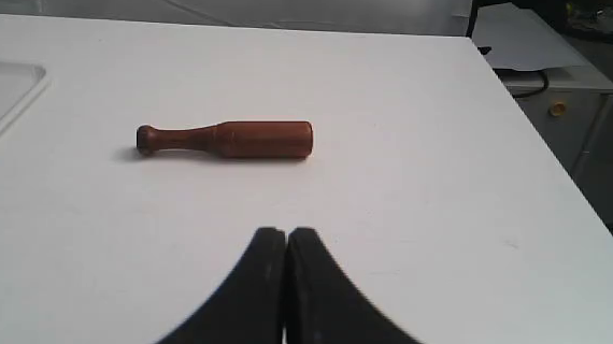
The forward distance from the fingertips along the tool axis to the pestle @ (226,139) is 32 cm.
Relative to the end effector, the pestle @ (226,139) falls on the left.
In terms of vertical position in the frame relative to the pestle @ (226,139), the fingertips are further down.
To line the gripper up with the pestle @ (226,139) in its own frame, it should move 4 cm to the left and 8 cm down.
